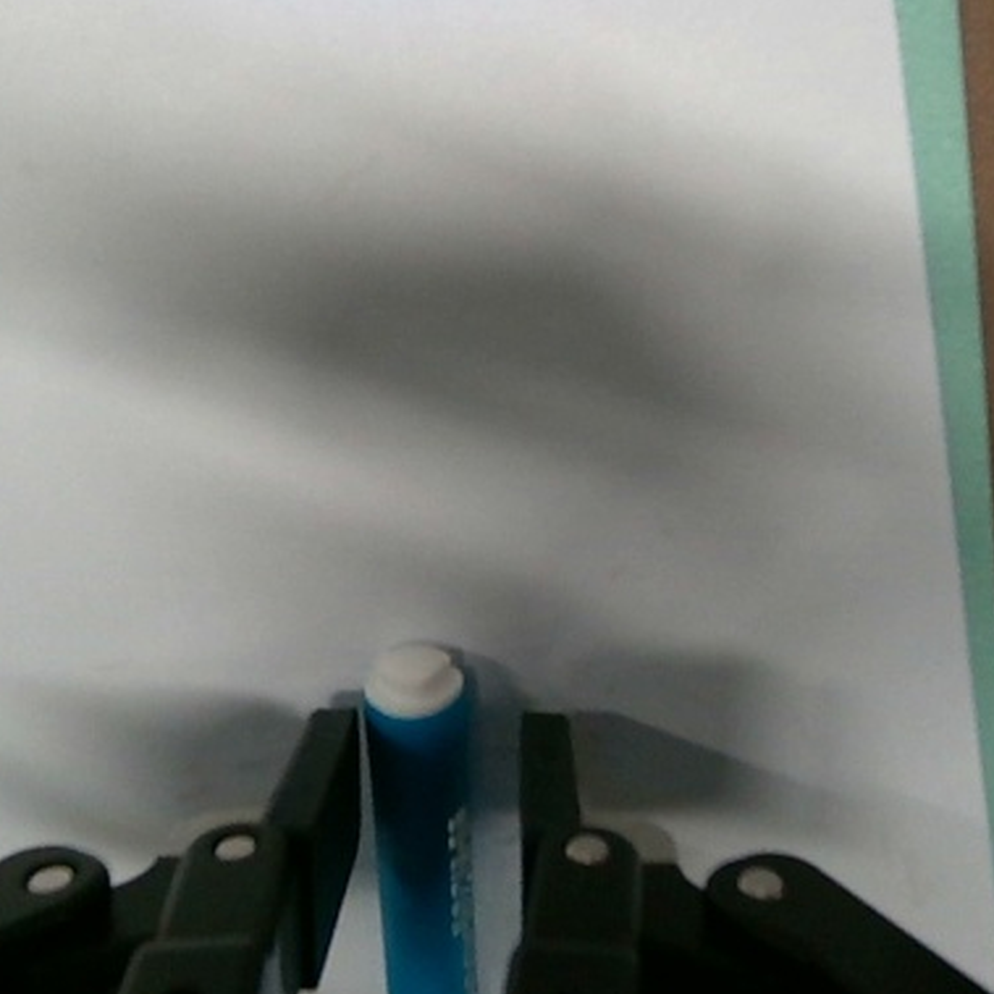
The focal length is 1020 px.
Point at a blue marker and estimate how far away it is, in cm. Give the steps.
Position in the image: (415, 691)
Edge pixels: (378, 839), (467, 837)
Apparent size = √((467 - 378)² + (839 - 837)²) = 89 px
Physical size ≈ 1.4 cm
Distance = focal length × physical size / apparent size = 1020 × 1.4 / 89 = 16.0 cm
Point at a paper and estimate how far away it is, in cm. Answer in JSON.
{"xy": [276, 226], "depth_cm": 14.8}
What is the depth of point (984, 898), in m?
0.171
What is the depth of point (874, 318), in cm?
14.9
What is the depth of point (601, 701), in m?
0.164
